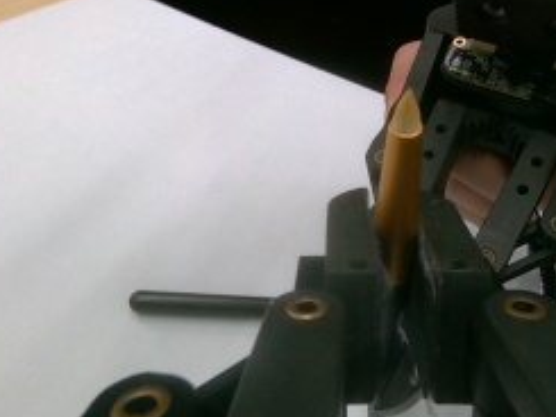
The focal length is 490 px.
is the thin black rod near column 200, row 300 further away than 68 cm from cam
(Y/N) N.
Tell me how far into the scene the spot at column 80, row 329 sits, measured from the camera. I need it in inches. Approximately 10.4 in.
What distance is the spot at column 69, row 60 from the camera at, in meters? Approximately 0.437 m.
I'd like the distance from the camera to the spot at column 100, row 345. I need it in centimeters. Approximately 25.9 cm.
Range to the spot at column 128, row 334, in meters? Approximately 0.265 m.
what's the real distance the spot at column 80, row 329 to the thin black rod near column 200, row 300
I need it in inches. Approximately 2.4 in.
